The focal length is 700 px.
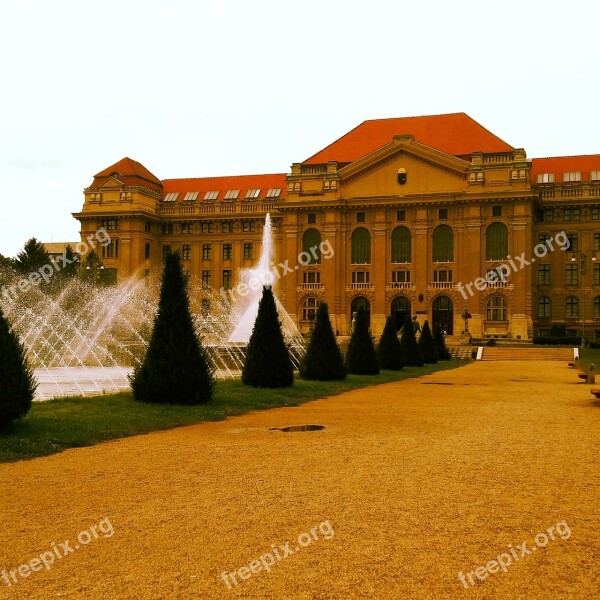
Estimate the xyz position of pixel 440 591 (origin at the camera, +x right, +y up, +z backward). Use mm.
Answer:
(977, -2027, -4867)

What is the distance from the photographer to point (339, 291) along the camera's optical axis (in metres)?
73.2

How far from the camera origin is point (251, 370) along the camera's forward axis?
68.8 feet

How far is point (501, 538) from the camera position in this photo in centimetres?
593

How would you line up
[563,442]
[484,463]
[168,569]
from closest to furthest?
[168,569], [484,463], [563,442]

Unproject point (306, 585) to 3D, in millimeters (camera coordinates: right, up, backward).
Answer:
(46, -2035, -4988)

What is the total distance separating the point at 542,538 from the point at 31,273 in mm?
69882

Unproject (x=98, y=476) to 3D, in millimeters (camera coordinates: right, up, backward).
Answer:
(-2522, -2209, -8758)

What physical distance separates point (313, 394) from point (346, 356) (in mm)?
9296

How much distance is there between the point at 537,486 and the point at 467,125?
72.5 metres

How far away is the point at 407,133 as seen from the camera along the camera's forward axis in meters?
75.9

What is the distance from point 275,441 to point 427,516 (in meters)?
5.11

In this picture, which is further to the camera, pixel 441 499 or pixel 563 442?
pixel 563 442

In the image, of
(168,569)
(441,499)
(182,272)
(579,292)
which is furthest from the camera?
(579,292)

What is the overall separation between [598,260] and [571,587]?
71.1m

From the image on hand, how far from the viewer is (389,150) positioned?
230ft

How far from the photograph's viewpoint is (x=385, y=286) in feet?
237

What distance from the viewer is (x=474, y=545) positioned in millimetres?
5754

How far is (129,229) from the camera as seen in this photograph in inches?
3081

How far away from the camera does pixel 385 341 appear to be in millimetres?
33844

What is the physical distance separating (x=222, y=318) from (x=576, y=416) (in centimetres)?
4769

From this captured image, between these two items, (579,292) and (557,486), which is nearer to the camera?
(557,486)
